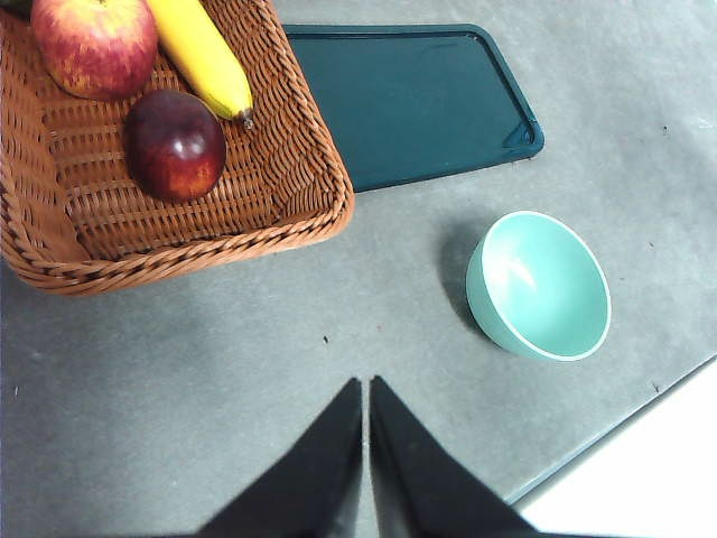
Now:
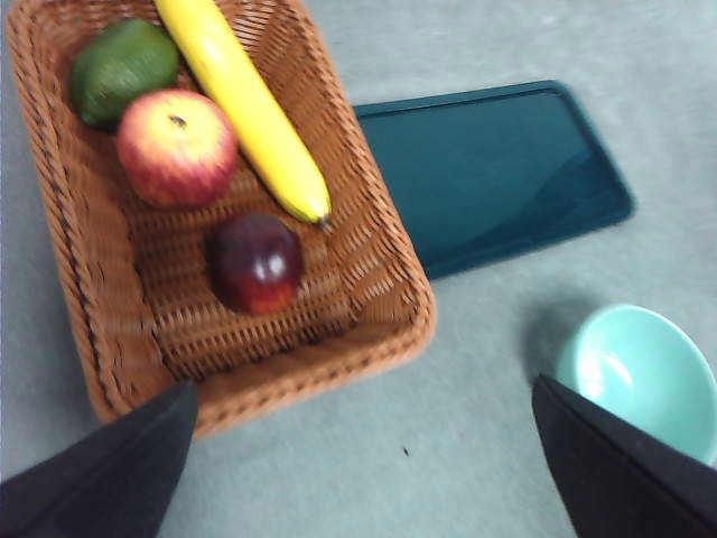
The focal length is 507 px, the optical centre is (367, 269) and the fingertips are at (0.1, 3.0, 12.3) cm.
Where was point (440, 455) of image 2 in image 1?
[359, 343]
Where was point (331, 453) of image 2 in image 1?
[251, 336]
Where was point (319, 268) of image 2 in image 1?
[242, 167]
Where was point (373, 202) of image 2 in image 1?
[295, 97]
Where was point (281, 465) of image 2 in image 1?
[201, 345]
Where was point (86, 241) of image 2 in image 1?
out of view
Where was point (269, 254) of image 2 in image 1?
[188, 129]
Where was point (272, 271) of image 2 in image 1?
[191, 146]
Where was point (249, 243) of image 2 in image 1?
[167, 115]
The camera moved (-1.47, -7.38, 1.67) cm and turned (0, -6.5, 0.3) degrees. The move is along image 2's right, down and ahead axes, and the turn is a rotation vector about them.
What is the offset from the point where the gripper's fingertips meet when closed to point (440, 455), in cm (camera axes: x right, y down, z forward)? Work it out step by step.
In image 1: (359, 343)
Lens distortion: small
Without the rotation = (359, 343) rotated by (0, 6.5, -0.3) degrees = (417, 343)
Shift in y = 343 − 455 = -112 px
Pixels from centre = 343 − 269 = 74 px
Depth = (focal length × move down − pixels from centre × move ahead) ÷ shift = (507 × (-7.38) − 74 × 1.67) ÷ (-112) = (-3741.66 − 123.58) ÷ (-112) = -3865.24 ÷ (-112) = 34.5 cm
Right of the camera = (x − centre x) × depth ÷ focal length = (440 − 367) × 34.5 ÷ 507 = 5.0 cm
Down from the camera = (y − centre y) × depth ÷ focal length = (455 − 269) × 34.5 ÷ 507 = 12.7 cm
From the fingertips = (right, down, depth) − fingertips = (5.0, 12.7, 34.5) − (0.1, 3.0, 12.3) = (4.9, 9.7, 22.2) cm
Is that point where the fingertips would close? no
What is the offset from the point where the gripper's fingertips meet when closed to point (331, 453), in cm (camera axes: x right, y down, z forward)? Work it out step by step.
In image 1: (251, 336)
Lens distortion: small
Without the rotation = (251, 336) rotated by (0, 6.5, -0.3) degrees = (311, 335)
Shift in y = 335 − 453 = -118 px
Pixels from centre = 335 − 269 = 66 px
Depth = (focal length × move down − pixels from centre × move ahead) ÷ shift = (507 × (-7.38) − 66 × 1.67) ÷ (-118) = (-3741.66 − 110.22) ÷ (-118) = -3851.88 ÷ (-118) = 32.6 cm
Right of the camera = (x − centre x) × depth ÷ focal length = (331 − 367) × 32.6 ÷ 507 = -2.3 cm
Down from the camera = (y − centre y) × depth ÷ focal length = (453 − 269) × 32.6 ÷ 507 = 11.8 cm
From the fingertips = (right, down, depth) − fingertips = (-2.3, 11.8, 32.6) − (0.1, 3.0, 12.3) = (-2.4, 8.8, 20.3) cm
Is that point where the fingertips would close? no
